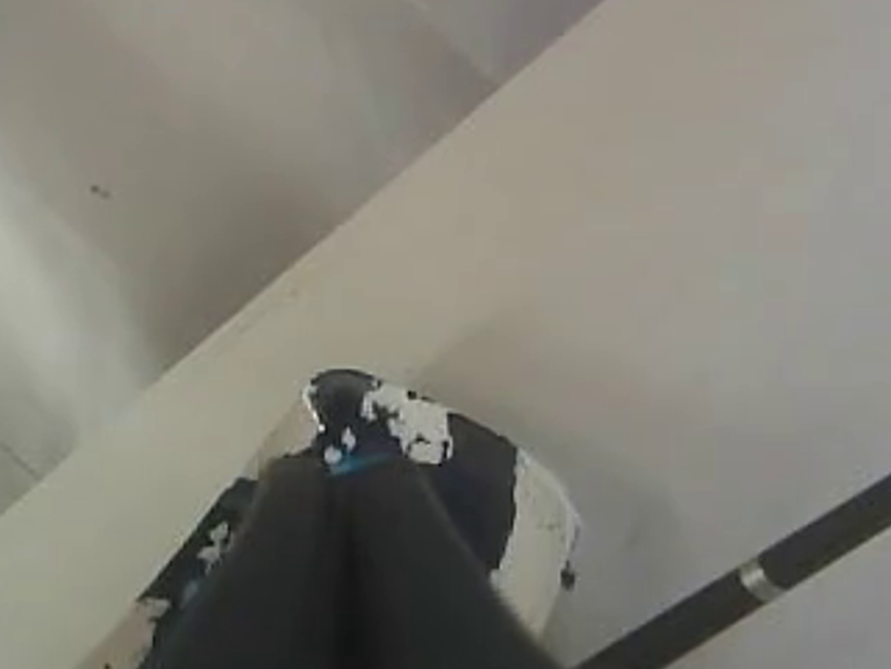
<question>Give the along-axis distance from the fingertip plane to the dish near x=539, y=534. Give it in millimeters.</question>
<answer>251 mm from the fingertips.</answer>
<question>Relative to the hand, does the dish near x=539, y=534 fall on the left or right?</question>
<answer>Pretty sure it's right.</answer>
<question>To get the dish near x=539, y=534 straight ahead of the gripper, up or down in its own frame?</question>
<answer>You'd move down.</answer>
